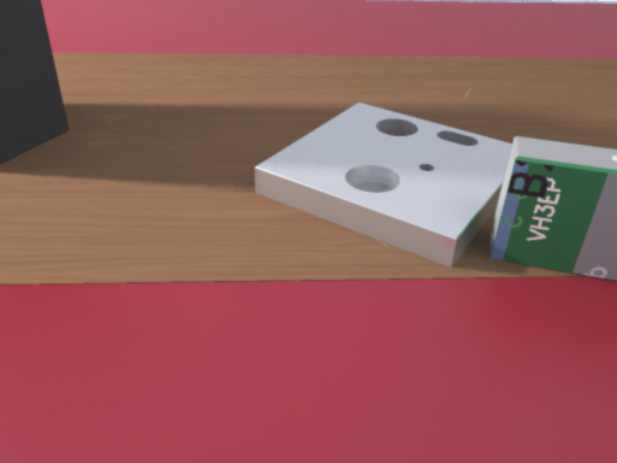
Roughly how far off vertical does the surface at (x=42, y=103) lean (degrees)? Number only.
0

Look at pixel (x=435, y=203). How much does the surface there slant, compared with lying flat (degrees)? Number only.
0

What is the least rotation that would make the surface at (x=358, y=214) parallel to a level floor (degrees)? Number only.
90

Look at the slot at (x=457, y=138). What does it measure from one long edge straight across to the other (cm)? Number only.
1.1

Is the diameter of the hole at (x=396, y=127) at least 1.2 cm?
Yes.

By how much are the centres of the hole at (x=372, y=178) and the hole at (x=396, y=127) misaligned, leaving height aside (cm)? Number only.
5.6

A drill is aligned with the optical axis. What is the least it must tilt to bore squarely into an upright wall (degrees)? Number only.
34

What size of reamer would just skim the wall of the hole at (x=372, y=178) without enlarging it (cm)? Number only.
2.4

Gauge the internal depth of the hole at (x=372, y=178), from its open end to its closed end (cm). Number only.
0.9

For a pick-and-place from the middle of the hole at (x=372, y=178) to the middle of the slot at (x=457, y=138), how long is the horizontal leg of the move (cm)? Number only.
6.2

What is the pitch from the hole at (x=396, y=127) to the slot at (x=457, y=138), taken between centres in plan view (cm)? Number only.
3.0

